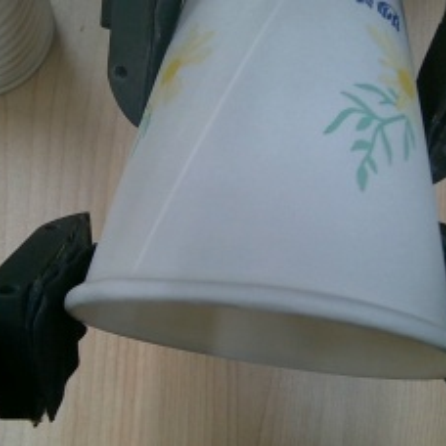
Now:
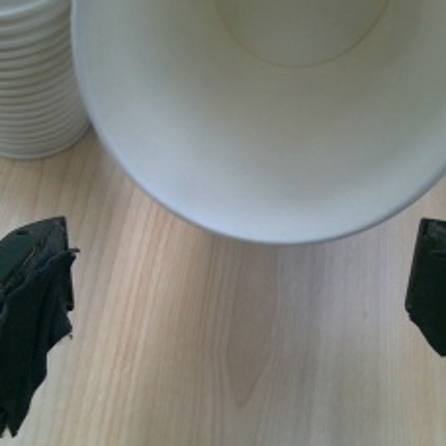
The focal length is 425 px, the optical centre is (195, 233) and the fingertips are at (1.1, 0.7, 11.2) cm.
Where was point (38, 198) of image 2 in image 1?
[7, 144]
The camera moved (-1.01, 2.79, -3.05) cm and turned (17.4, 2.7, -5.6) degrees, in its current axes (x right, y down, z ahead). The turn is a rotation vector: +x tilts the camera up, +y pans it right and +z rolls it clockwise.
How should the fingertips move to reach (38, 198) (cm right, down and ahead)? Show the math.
Match in image 1: (7, 144)
Lens distortion: small
With the camera's turn undone = (7, 144) rotated by (-17.4, -2.7, 5.6) degrees = (-9, 255)
Disparity in y = 255 - 198 = 57 px
Pixels from centre = 255 - 233 = 22 px
Depth = (focal length * move down - pixels from centre * move ahead) / disparity = (425 * 2.79 - 22 * (-3.05)) / 57 = (1185.75 - (-67.1)) / 57 = 1252.85 / 57 = 22.0 cm
Right of the camera = (x - centre x) * depth / focal length = (38 - 195) * 22.0 / 425 = -8.1 cm
Down from the camera = (y - centre y) * depth / focal length = (198 - 233) * 22.0 / 425 = -1.8 cm
Offset = (right, down, depth) - fingertips = (-8.1, -1.8, 22.0) - (1.1, 0.7, 11.2) = (-9.2, -2.5, 10.8) cm
If I closed now, would that point be between the fingertips? no
